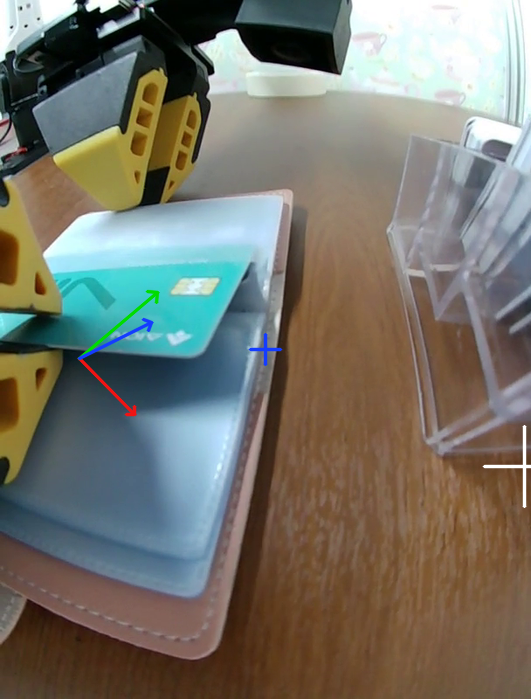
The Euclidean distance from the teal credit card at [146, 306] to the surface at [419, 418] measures 6.9 cm.
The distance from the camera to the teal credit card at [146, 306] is 8.5 cm.
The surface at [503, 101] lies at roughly 42.9 cm from the camera.
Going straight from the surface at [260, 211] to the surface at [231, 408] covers 8.3 cm.
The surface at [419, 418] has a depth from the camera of 7.7 cm.
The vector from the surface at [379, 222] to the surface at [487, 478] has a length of 11.1 cm.
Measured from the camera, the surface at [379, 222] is 13.9 cm away.
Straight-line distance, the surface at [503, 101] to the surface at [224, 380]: 77.6 cm.
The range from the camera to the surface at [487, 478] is 6.3 cm.
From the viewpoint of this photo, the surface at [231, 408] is 7.9 cm away.
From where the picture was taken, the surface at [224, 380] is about 8.4 cm away.
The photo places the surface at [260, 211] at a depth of 13.2 cm.
